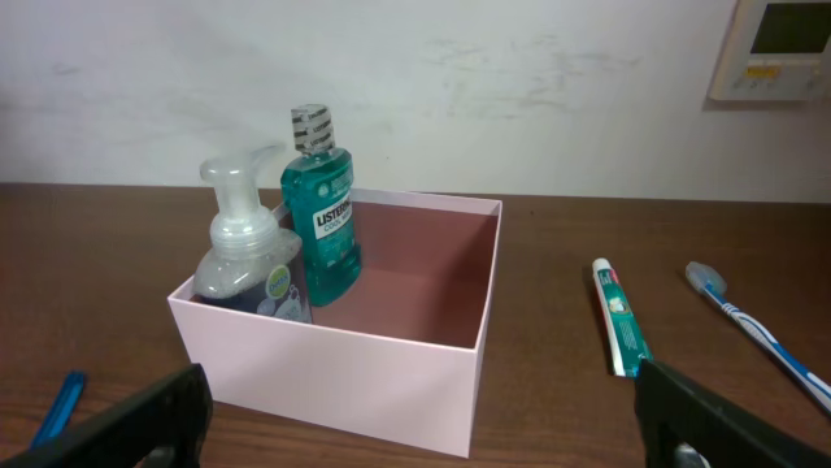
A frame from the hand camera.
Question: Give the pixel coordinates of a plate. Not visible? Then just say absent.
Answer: absent

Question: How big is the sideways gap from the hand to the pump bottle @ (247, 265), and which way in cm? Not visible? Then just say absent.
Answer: 10.4 cm left.

